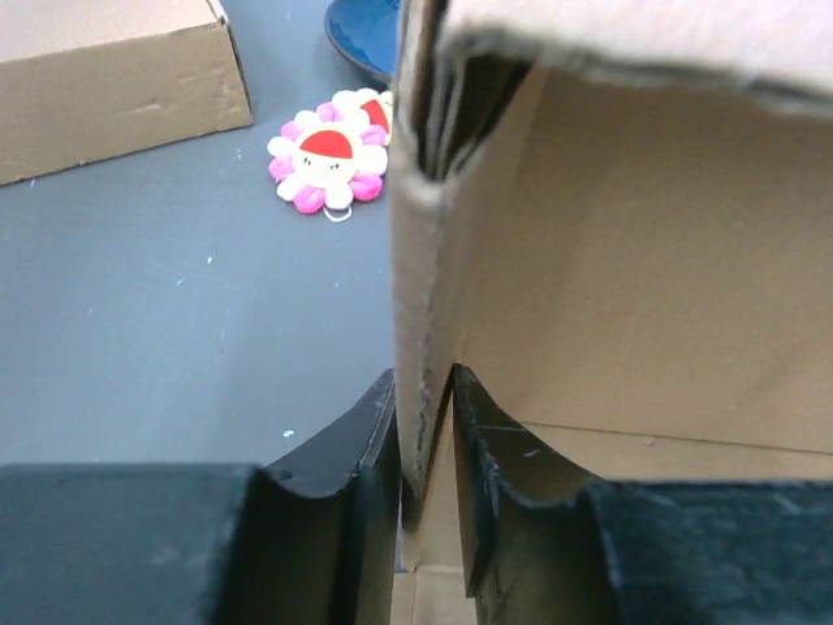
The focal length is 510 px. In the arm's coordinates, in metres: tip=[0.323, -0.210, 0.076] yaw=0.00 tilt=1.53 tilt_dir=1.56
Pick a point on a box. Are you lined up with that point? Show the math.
Box: pixel (106, 78)
Where the gripper would land, going straight down: (417, 461)
Gap right in the image ≈ -0.171 m
Gap up in the image ≈ 0.187 m
Image right, in the arm's axes = (cos(yaw), sin(yaw)) = (cos(0.00), sin(0.00)) = (1.000, 0.000)
Image up, in the arm's axes = (-sin(yaw), cos(yaw)) = (0.000, 1.000)
Move = gap right × image right + gap up × image up = -0.171 × (1.000, 0.000) + 0.187 × (0.000, 1.000) = (-0.171, 0.187) m
Target = tip + move = (0.323, -0.210) + (-0.171, 0.187) = (0.152, -0.023) m
Distance to move = √((-0.171)² + 0.187²) = 0.253 m
Lined up (within 0.02 m)? 0.253 ≥ 0.02, so no
